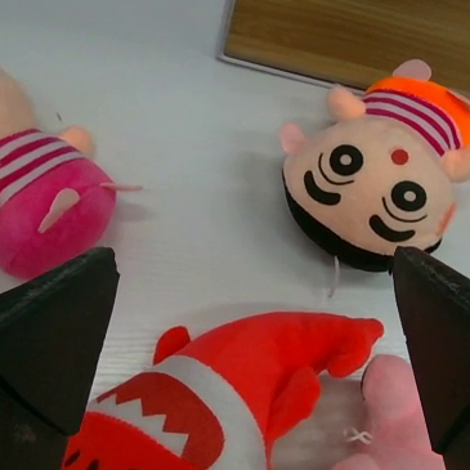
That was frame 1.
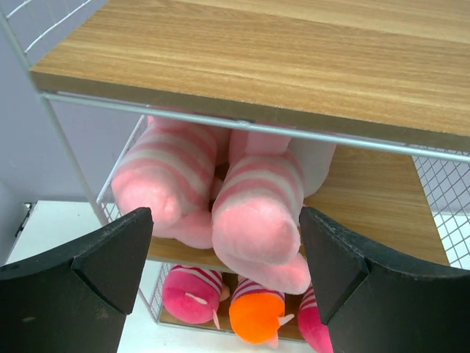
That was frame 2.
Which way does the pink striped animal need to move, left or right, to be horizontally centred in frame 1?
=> Right.
